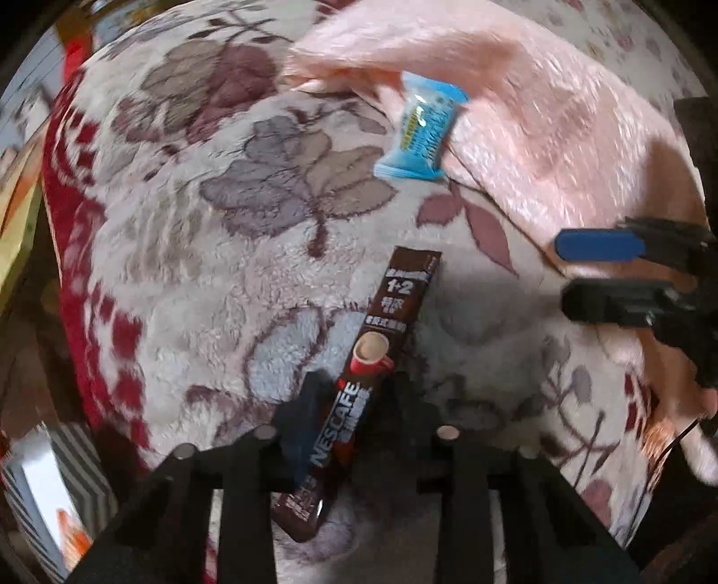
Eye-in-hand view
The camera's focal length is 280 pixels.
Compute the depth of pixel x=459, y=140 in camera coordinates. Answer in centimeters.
Roughly 15.8 cm
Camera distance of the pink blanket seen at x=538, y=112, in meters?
Roughly 0.114 m
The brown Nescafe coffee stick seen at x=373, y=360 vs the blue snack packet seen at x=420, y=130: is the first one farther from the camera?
No
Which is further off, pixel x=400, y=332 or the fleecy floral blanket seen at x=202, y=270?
The fleecy floral blanket seen at x=202, y=270
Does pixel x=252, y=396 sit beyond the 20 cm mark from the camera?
No
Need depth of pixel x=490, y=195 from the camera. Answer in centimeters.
Roughly 16.1 cm
